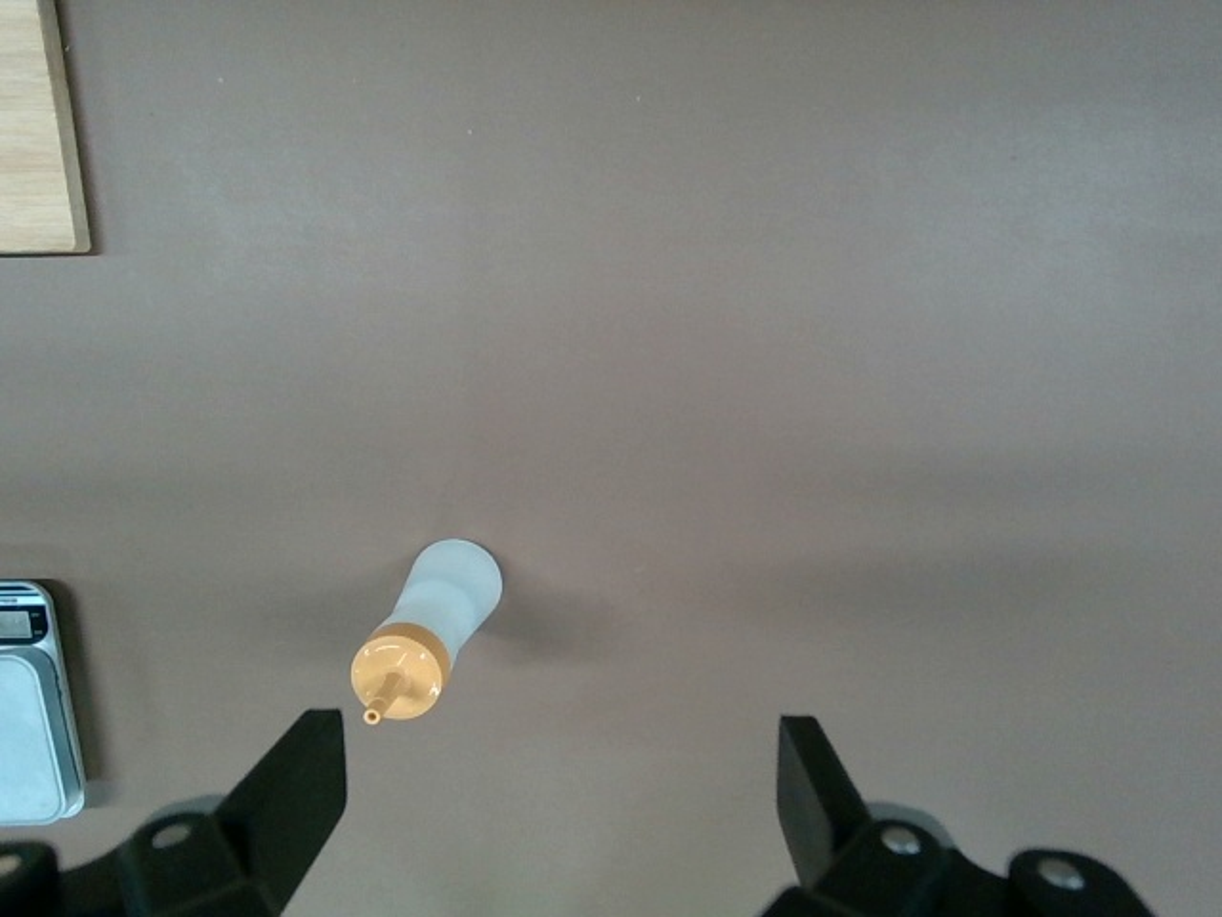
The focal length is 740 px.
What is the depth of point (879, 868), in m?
0.099
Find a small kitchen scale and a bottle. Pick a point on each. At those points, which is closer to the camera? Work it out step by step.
Small kitchen scale: pixel (41, 746), depth: about 57.2 cm
Bottle: pixel (451, 591), depth: about 49.5 cm
Depths: 49.5 < 57.2
Closer to the camera: bottle
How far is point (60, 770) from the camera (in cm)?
57.9
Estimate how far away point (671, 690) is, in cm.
59.3
